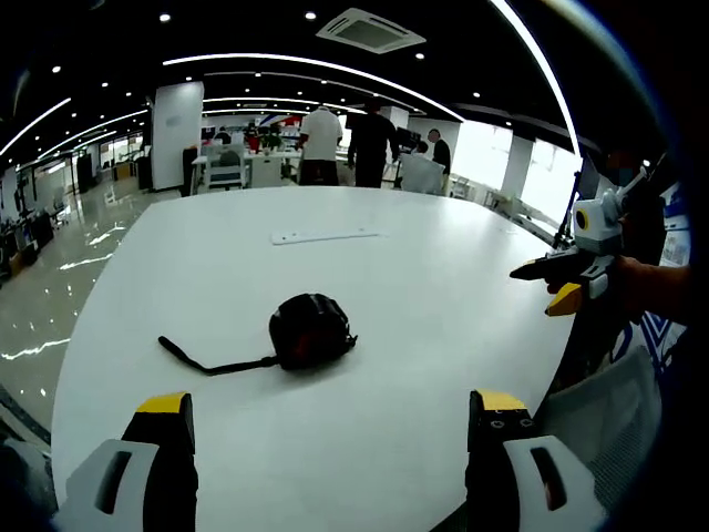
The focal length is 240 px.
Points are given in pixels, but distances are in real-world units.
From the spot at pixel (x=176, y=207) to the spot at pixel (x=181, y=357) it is 70 centimeters.
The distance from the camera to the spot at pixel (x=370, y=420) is 22 centimeters.
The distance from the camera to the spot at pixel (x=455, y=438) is 20 centimeters.
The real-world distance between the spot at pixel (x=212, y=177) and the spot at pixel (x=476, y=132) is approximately 644 centimeters.
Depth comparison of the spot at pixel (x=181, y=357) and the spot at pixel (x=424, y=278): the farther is the spot at pixel (x=424, y=278).
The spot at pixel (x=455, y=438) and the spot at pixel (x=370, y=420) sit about 10 centimeters from each other.
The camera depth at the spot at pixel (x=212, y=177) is 246 centimeters.
